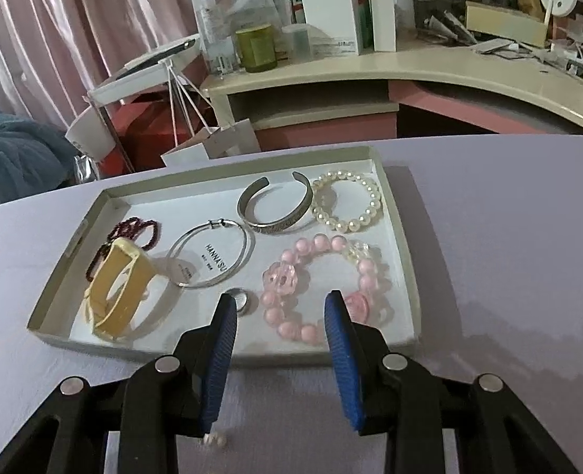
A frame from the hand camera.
Check whether the distance from the camera to the shallow white tray near 71,268 exceeds 15 centimetres. (yes/no) Yes
How far from pixel 159,19 is the shallow white tray near 71,268? A rough figure will do. Use a full sentence. The direct distance between the shallow white tray near 71,268 and pixel 159,19 works out to 83 centimetres.
I'd like the distance from the camera to the silver cuff near 277,223. A rough figure will do. Use a full sentence. The range from the camera to the silver cuff near 277,223 is 26 centimetres.
Depth reading at pixel 362,210? A rough figure will do. Tell me briefly. Along the camera's viewing axis, pixel 362,210 is 26 centimetres out.
Find which of pixel 159,19 and the cluttered curved desk near 467,62 lies farther from the camera. Use a full sentence. Looking at pixel 159,19 and the cluttered curved desk near 467,62, the one further back is pixel 159,19.
